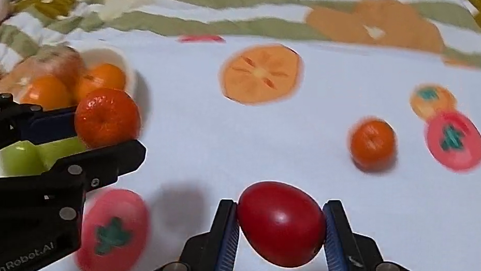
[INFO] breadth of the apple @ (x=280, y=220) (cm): 3.4
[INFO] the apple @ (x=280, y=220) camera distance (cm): 10.3
